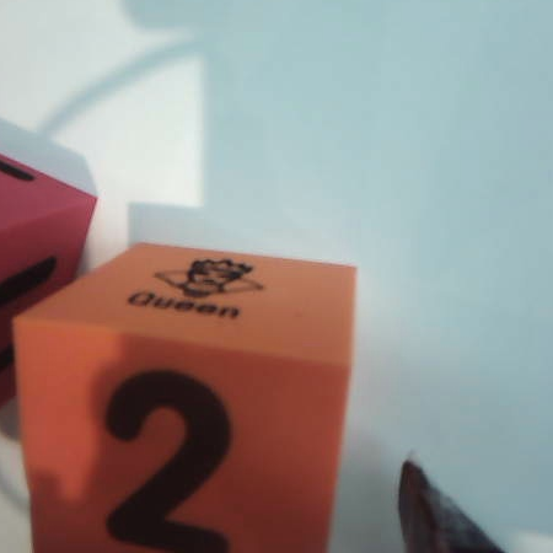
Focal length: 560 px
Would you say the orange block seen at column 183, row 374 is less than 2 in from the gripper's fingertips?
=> yep
